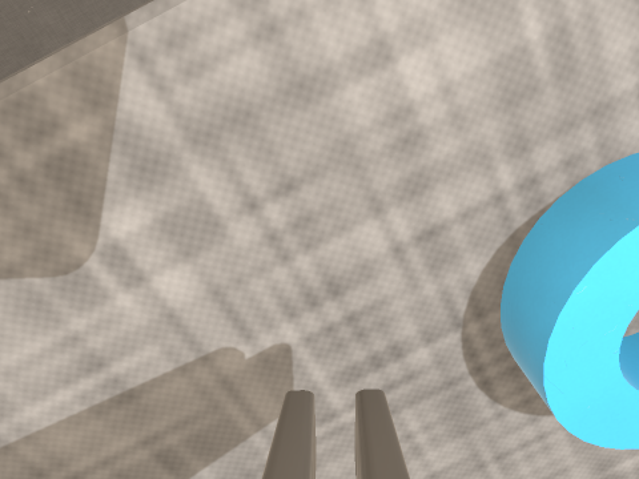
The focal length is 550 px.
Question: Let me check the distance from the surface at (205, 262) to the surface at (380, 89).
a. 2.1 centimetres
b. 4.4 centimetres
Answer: b

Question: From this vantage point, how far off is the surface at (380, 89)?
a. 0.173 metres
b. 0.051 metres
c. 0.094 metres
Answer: c

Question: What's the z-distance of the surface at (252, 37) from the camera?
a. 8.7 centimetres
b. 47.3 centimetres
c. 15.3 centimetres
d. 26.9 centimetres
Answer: a

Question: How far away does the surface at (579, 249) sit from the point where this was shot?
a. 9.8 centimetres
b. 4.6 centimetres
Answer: a

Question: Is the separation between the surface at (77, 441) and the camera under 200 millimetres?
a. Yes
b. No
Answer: a

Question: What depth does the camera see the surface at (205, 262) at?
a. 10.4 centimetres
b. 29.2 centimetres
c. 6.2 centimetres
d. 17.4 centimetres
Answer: a

